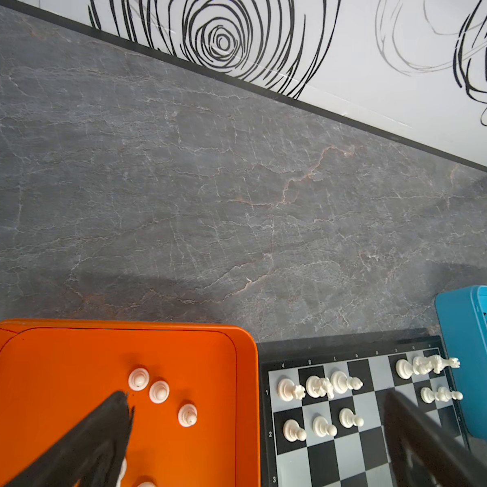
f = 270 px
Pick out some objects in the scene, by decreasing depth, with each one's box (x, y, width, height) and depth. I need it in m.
- white chess piece: [436, 386, 27, 15]; 0.330 m
- white chess piece: [395, 359, 19, 20]; 0.315 m
- white chess piece: [330, 371, 33, 23]; 0.273 m
- white chess piece: [339, 408, 25, 20]; 0.267 m
- chessboard: [261, 336, 208, 151]; 0.266 m
- white chess piece: [306, 376, 28, 23]; 0.257 m
- white chess piece: [312, 416, 25, 21]; 0.254 m
- white chess piece: [277, 378, 29, 24]; 0.249 m
- white chess piece: [283, 419, 24, 23]; 0.240 m
- white chess piece: [149, 380, 21, 24]; 0.222 m
- white chess piece: [128, 368, 22, 23]; 0.219 m
- white chess piece: [178, 403, 19, 24]; 0.218 m

